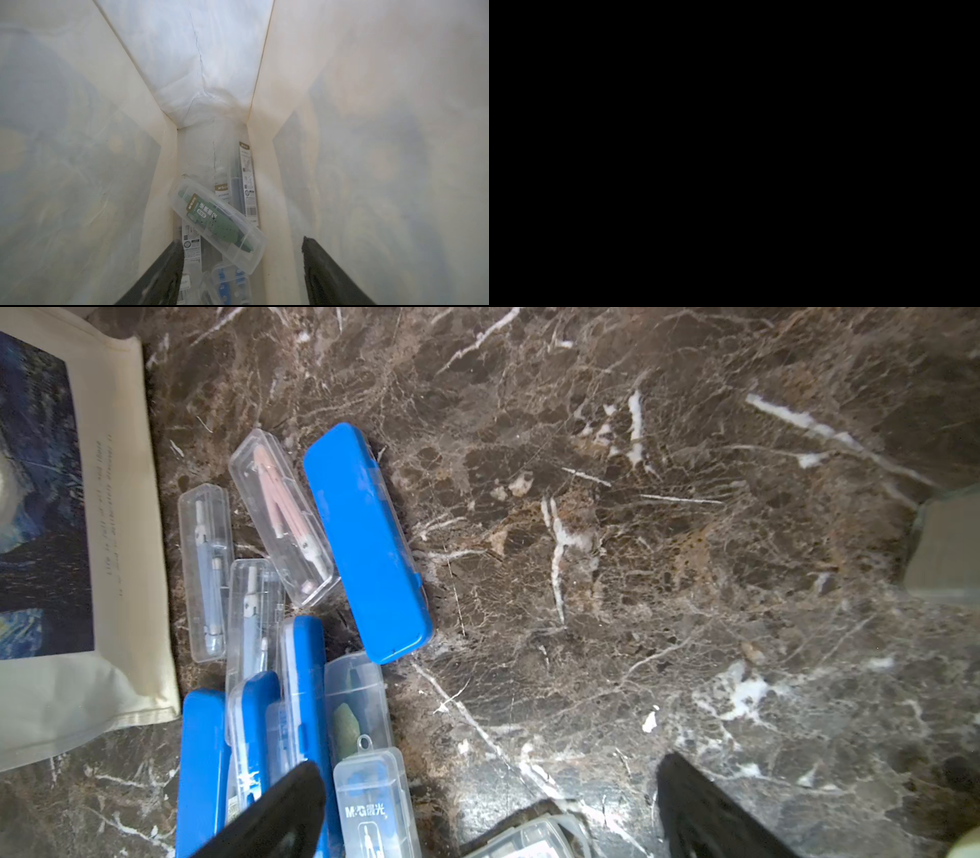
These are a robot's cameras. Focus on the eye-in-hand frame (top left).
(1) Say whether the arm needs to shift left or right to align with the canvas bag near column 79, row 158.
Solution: left
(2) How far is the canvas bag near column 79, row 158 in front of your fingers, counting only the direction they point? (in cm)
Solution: 2.9
